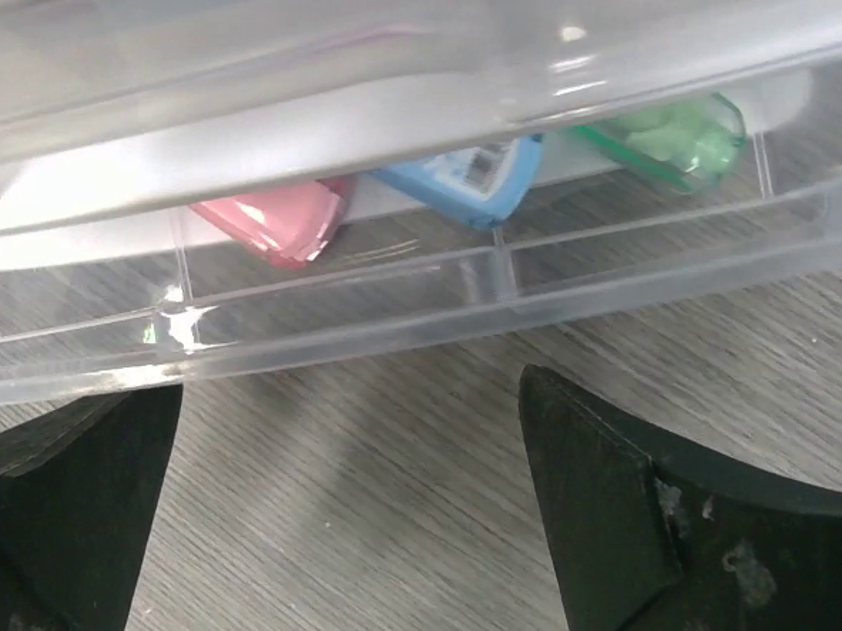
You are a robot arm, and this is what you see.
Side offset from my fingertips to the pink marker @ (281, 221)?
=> 1.5 cm left
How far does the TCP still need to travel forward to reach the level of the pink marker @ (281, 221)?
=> roughly 2.4 cm
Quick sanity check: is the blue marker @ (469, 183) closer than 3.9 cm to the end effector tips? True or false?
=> false
